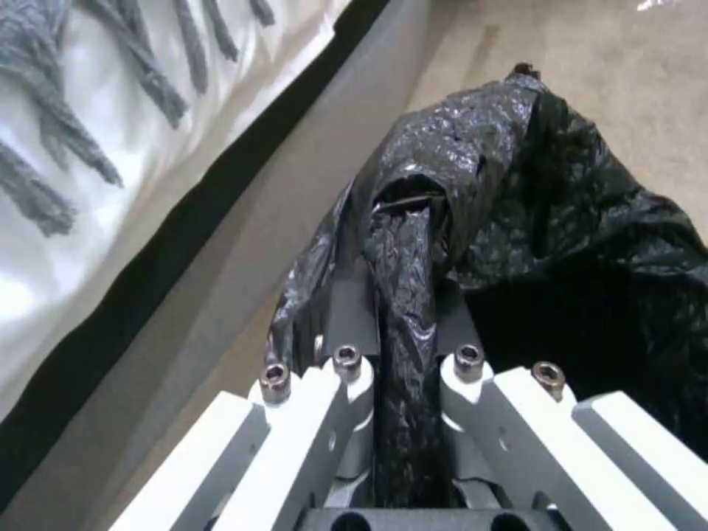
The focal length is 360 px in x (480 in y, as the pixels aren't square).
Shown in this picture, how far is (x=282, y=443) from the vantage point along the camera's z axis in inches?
2.80

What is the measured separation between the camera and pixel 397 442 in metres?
0.097

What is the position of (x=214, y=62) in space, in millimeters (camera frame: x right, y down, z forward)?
(-140, -154, 358)

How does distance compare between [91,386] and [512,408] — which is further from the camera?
[91,386]

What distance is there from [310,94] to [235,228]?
0.212 m

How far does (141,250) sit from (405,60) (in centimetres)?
76.4

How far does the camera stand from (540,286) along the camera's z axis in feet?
0.607

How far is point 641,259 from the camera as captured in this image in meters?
0.180

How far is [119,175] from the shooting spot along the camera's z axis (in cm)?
27.2

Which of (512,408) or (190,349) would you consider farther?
(190,349)

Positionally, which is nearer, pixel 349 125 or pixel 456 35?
pixel 349 125

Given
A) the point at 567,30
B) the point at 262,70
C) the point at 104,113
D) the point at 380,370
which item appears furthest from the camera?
the point at 567,30

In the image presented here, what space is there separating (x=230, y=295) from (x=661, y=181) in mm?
752

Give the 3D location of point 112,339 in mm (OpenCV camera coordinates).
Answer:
(-247, 54, 365)

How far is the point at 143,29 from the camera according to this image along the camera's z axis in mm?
287

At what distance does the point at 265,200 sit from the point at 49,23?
0.352 m

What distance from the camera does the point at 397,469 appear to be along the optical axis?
0.097 m

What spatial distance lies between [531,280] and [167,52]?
316mm

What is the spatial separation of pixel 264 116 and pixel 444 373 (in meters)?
0.475

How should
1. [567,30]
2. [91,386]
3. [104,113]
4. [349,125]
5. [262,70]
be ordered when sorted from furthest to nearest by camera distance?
[567,30] > [349,125] > [262,70] > [91,386] > [104,113]

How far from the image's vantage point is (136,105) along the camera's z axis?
0.299 m

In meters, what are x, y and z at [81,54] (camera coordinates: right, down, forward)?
(-0.199, -0.117, 0.261)

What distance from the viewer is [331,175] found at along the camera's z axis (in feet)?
2.364
